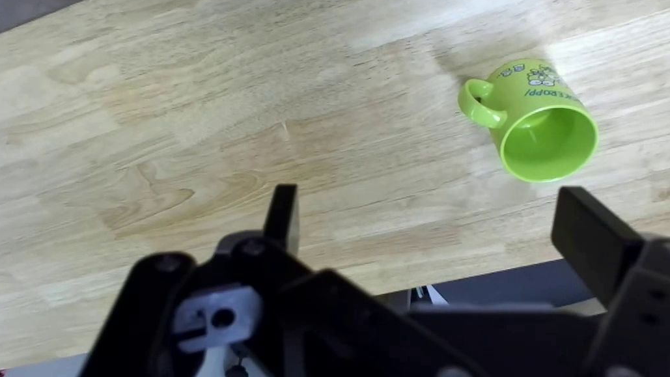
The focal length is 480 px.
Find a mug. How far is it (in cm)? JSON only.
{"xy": [523, 104], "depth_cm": 42.3}
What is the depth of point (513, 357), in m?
0.084
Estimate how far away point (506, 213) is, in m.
0.608
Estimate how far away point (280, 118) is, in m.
0.534
